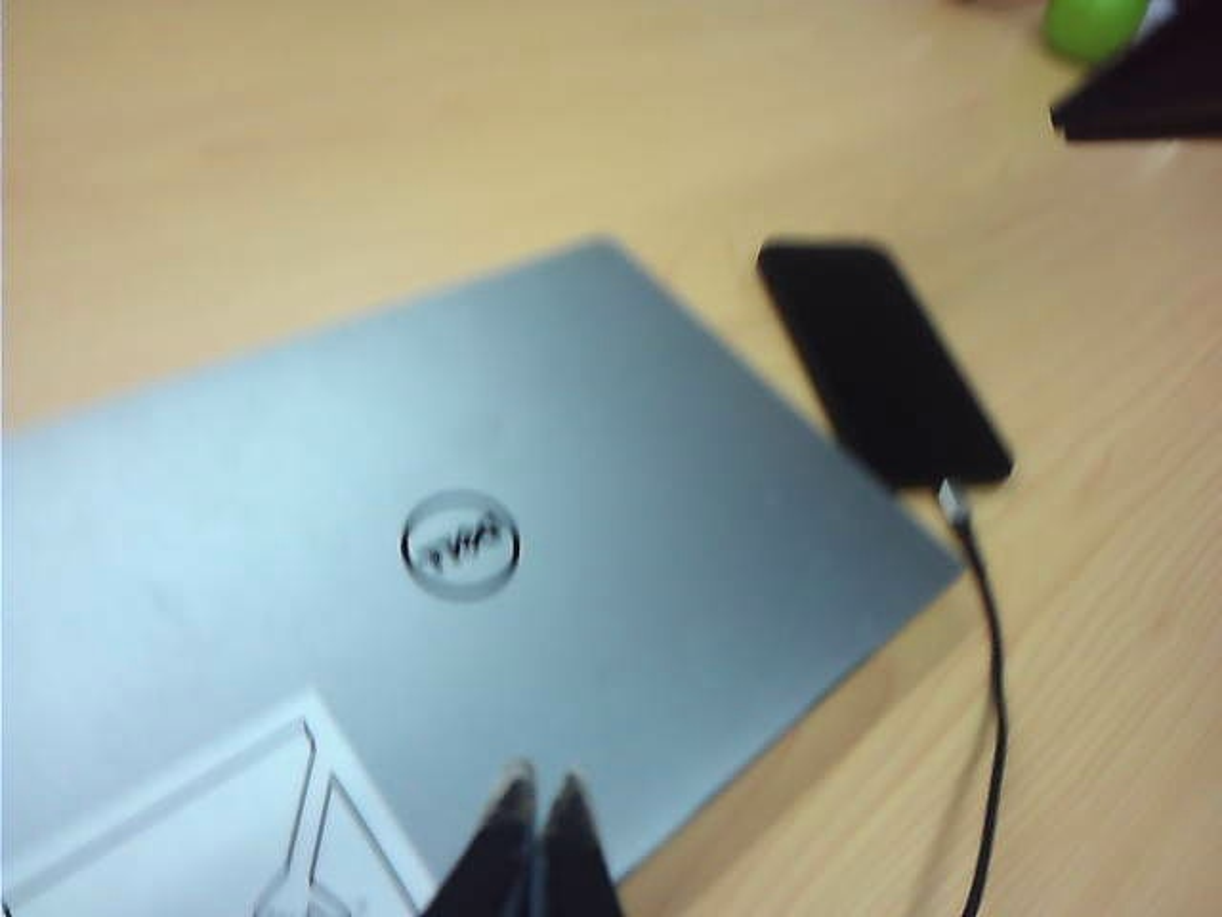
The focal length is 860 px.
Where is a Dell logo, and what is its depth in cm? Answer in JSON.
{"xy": [461, 545], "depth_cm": 29.7}
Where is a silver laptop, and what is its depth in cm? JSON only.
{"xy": [493, 520], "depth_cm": 30.6}
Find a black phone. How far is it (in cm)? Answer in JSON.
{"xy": [902, 405], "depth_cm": 40.8}
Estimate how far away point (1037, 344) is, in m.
0.481
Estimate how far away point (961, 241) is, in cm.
53.5
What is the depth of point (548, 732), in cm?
26.2
